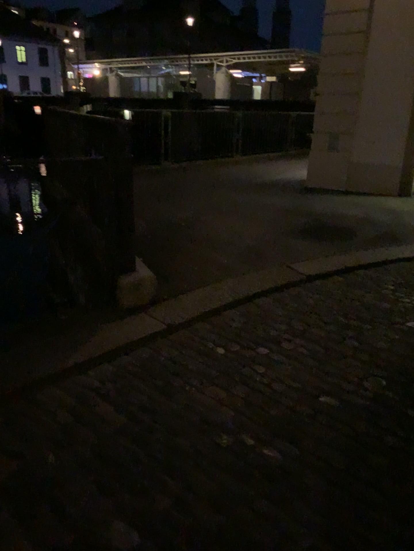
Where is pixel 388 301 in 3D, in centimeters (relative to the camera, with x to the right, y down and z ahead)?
(131, 23, 328)

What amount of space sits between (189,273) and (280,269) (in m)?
0.80

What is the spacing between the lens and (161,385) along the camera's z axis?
234 cm

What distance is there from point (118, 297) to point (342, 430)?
1.69 metres

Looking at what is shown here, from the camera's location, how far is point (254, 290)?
3514 millimetres

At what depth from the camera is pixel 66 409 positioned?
7.04ft

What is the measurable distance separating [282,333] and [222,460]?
120 centimetres

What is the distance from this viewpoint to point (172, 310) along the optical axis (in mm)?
3133

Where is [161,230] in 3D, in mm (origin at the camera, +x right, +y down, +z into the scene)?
(-463, -408, 4746)

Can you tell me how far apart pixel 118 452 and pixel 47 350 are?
36.7 inches

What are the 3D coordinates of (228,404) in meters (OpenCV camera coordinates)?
(0.11, 0.65, 2.17)

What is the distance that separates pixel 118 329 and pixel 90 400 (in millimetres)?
671

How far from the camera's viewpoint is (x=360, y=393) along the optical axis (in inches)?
88.0

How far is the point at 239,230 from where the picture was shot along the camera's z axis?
16.0 ft

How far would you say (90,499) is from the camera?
5.36 feet

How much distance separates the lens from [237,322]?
3033mm

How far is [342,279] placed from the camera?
371cm
